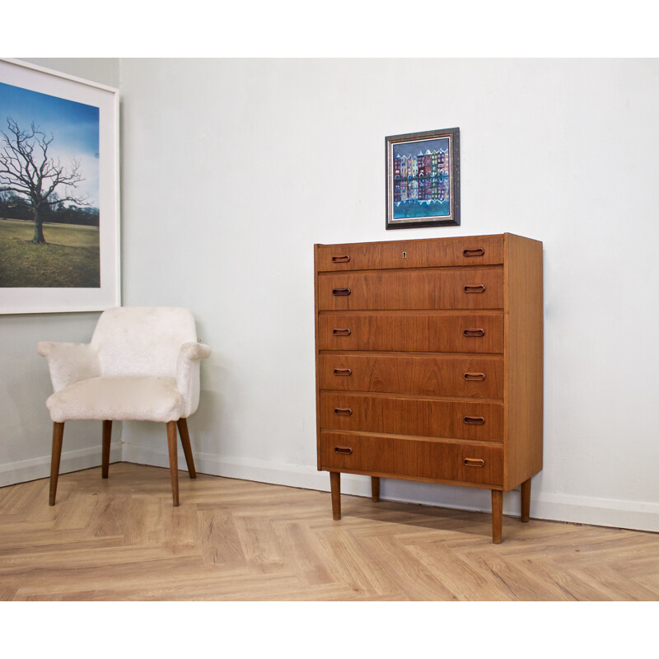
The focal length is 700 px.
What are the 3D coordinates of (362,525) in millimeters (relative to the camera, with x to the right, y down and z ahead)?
(140, 823, 2945)

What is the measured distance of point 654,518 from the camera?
2.79 meters

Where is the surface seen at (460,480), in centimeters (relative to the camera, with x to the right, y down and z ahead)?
(50, 58, 271)

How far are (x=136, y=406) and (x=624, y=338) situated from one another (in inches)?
85.4

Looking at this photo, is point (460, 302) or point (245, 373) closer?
point (460, 302)

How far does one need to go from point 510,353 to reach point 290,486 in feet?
4.94

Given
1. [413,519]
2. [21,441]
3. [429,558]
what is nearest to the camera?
[429,558]

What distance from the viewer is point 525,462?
2.80m

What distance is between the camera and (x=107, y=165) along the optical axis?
4066 millimetres

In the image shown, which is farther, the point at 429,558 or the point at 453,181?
the point at 453,181

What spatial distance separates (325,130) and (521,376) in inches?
62.5

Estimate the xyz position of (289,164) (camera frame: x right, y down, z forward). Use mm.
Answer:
(-205, -846, 3602)

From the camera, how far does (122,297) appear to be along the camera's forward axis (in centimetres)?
425

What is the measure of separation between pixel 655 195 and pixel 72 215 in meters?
2.95

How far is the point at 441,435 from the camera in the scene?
275cm

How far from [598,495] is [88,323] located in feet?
9.34

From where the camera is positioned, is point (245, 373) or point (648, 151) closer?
point (648, 151)

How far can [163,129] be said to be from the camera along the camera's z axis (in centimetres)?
403

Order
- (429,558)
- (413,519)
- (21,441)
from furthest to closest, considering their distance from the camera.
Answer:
1. (21,441)
2. (413,519)
3. (429,558)

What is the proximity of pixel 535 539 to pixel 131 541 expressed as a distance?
1578 mm

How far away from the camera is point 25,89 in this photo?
12.0 ft

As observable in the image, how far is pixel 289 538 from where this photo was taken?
279cm

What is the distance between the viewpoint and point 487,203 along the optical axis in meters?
3.09
